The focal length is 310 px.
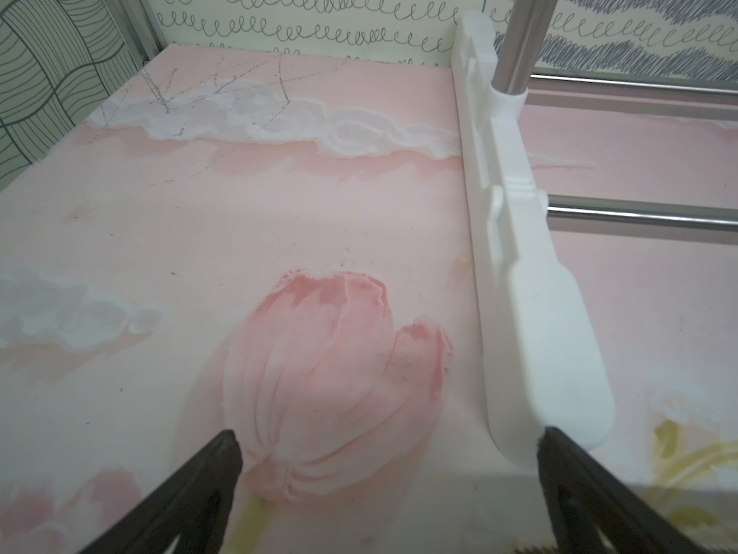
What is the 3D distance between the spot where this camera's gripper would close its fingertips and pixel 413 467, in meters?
0.05

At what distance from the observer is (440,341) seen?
163mm

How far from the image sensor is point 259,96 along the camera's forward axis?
0.30 m

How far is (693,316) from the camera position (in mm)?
168

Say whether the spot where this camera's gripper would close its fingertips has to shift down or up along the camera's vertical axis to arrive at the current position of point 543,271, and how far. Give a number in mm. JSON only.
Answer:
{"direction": "up", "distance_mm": 51}

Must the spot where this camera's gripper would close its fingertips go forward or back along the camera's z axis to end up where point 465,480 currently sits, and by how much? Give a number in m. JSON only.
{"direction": "forward", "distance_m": 0.033}

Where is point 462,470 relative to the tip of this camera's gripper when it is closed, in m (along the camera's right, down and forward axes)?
(0.034, 0.029, 0.035)

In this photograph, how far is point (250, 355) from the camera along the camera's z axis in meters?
0.16

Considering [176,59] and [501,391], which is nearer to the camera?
[501,391]

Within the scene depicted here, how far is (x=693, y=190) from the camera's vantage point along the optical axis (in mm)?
228

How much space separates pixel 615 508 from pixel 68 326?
0.24 meters

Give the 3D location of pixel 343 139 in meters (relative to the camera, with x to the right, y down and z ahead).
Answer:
(-0.020, -0.110, 0.264)

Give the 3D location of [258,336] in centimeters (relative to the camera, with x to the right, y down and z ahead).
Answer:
(-5.7, 2.9, 16.7)

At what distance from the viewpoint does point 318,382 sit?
0.15 meters

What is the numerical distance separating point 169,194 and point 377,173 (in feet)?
0.49

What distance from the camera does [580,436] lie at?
0.325ft

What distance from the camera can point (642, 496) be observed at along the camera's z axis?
0.12 meters

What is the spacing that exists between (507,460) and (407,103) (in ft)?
0.94

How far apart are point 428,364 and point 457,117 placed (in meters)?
0.23

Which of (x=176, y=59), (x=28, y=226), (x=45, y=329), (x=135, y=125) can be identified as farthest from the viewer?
(x=176, y=59)

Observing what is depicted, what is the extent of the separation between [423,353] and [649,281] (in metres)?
0.15

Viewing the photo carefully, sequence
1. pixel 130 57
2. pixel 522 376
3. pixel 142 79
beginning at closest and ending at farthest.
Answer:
pixel 522 376 → pixel 142 79 → pixel 130 57

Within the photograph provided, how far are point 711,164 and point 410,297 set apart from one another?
29.9 centimetres

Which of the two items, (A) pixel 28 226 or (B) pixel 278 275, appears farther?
(A) pixel 28 226

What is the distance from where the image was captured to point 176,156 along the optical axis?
0.25 meters

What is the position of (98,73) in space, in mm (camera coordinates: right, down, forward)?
(-292, -207, 353)

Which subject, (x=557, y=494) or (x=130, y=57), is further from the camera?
(x=130, y=57)
